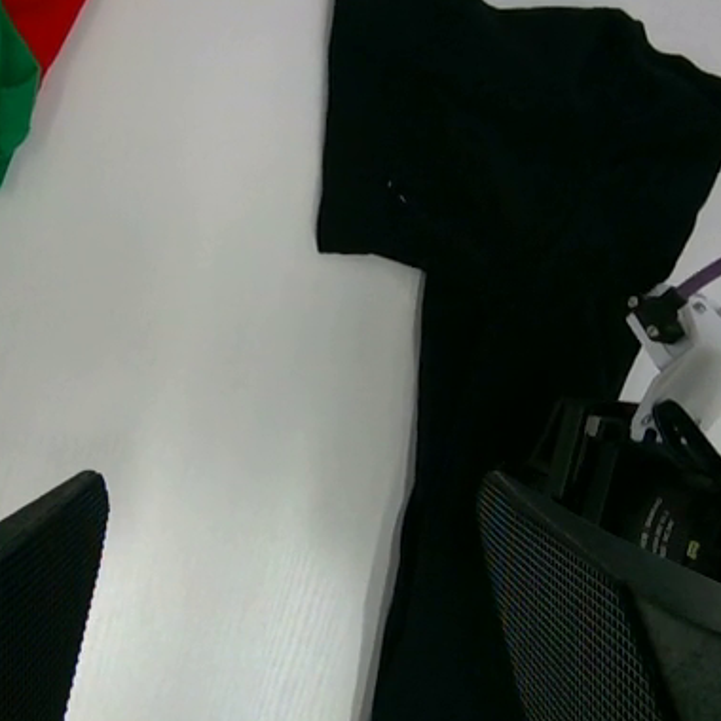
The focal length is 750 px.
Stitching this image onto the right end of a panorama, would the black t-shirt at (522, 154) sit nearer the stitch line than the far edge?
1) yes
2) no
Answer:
2
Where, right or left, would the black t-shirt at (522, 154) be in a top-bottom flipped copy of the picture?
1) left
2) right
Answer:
2
